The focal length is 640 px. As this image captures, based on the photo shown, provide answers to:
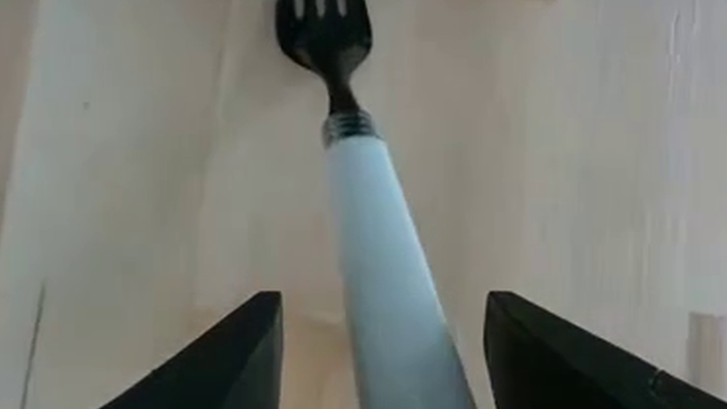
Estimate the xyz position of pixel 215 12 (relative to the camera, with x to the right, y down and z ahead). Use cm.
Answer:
(-3.7, -4.8, 15.8)

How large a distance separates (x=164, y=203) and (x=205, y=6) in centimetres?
5.0

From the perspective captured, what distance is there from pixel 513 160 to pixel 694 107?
5.6 cm

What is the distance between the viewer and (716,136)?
180 mm

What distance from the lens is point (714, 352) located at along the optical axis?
172mm

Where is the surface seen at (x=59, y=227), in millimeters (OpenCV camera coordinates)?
(-71, 5, 146)

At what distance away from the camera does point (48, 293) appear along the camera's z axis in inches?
5.65

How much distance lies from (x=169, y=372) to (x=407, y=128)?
0.342ft

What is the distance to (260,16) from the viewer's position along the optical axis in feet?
0.525

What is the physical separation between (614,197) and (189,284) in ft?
0.367

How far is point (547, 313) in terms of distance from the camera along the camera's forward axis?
98 millimetres

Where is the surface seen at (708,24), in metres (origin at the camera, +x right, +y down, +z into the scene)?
(0.097, -0.051, 0.183)

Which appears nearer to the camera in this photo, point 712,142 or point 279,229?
point 279,229

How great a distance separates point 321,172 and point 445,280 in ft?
0.135

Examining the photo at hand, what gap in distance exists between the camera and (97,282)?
146 millimetres

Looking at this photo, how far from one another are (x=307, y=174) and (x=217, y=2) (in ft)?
0.159

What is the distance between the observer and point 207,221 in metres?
0.152

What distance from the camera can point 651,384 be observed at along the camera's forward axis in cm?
7.5

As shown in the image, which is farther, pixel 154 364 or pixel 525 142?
pixel 525 142

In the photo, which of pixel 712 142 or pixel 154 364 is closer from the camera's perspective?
pixel 154 364

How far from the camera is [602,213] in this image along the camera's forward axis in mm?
171
